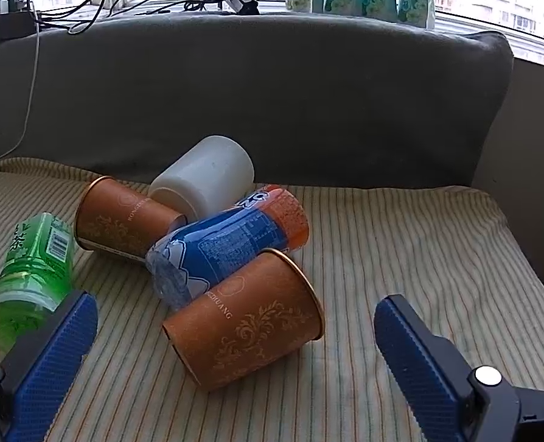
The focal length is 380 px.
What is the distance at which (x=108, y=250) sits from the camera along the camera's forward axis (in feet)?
0.976

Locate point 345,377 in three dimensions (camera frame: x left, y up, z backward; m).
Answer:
(-0.050, -0.105, -0.232)

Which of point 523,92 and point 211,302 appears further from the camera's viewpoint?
point 523,92

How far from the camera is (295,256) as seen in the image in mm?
338

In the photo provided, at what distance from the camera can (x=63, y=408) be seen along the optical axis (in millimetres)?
195

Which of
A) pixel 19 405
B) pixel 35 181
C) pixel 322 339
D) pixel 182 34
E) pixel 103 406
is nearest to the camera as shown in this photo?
pixel 19 405

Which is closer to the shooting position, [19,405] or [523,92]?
[19,405]

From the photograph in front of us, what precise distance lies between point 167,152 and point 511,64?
464 mm

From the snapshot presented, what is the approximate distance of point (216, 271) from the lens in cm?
25.0

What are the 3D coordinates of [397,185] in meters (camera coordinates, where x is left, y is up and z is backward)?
(-0.167, 0.045, -0.478)

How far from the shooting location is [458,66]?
38.6cm

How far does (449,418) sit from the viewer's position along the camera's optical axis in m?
0.069

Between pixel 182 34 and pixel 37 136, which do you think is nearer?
pixel 182 34

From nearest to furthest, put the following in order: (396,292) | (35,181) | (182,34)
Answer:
(396,292) → (182,34) → (35,181)

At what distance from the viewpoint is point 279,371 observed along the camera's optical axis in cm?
23.8

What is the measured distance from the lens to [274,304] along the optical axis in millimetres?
213

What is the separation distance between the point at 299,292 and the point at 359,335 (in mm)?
80

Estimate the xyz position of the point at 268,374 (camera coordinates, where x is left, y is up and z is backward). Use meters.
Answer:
(0.001, -0.102, -0.236)

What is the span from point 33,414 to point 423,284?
0.990ft

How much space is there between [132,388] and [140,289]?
0.099m

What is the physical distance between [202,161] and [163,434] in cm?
23.9

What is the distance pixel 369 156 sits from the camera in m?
0.457

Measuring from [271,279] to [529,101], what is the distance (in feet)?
1.432
